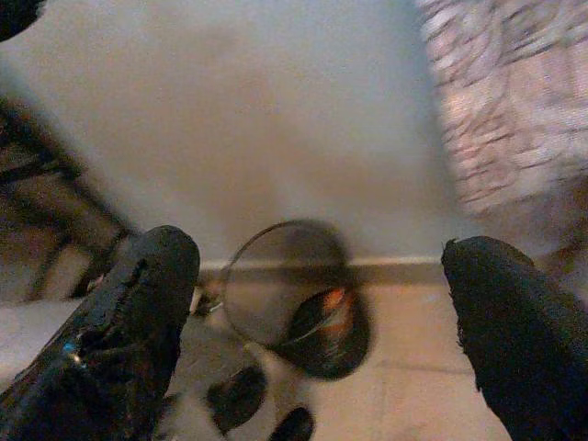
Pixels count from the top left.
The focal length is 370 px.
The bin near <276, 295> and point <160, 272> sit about 91.2 centimeters from each other.
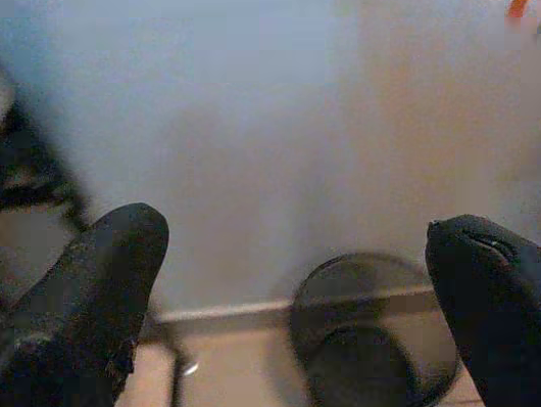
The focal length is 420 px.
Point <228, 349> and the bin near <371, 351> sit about 30.5 centimeters from each other.
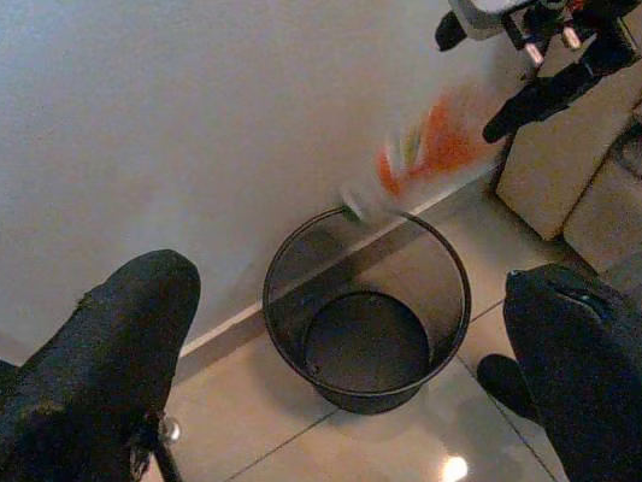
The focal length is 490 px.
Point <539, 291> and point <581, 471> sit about 3.0 centimeters from each other.
